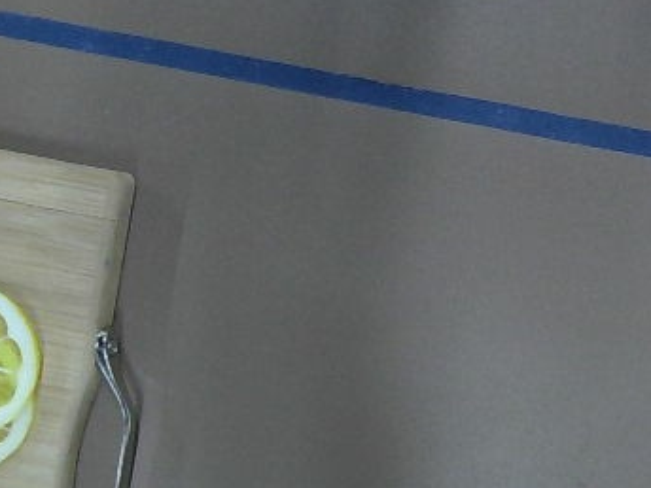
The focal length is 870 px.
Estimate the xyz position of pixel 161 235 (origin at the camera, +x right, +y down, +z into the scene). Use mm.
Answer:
(-65, -3, 360)

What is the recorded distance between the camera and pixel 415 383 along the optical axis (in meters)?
0.350

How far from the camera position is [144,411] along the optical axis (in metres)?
0.365

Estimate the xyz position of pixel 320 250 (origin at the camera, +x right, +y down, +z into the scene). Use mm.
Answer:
(-2, 3, 352)

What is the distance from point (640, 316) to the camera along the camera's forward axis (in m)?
0.335

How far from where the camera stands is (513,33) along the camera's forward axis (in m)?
0.336

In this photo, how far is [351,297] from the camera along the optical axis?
0.351 meters

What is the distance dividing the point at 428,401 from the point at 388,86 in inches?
5.00

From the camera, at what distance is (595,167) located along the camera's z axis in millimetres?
334

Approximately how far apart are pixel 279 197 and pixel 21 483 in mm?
150

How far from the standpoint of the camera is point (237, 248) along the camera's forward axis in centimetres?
35.6

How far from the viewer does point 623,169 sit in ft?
1.091

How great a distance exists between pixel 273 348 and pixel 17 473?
0.359ft

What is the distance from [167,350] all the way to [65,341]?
1.53 inches

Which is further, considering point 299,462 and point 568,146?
point 299,462

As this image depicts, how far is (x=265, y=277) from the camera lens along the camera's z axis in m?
0.356

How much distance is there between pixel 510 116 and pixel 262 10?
0.348 ft

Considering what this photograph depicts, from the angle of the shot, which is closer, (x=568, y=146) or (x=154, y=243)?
(x=568, y=146)

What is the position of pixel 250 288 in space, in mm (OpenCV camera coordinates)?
(-30, 18, 357)

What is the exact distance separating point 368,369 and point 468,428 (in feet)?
0.153

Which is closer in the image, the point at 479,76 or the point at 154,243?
the point at 479,76
